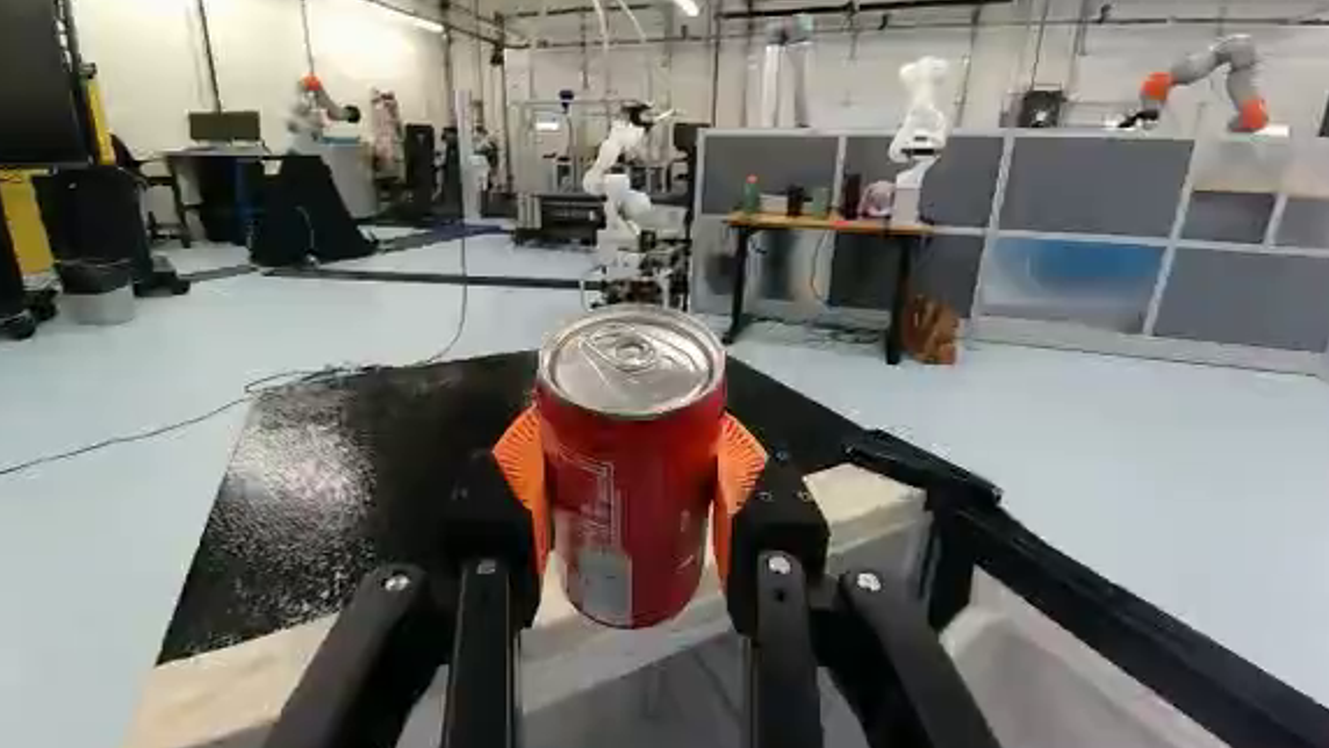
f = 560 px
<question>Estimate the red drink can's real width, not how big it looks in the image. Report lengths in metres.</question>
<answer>0.050</answer>
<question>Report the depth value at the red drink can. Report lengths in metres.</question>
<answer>0.175</answer>
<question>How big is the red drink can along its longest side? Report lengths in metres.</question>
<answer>0.114</answer>
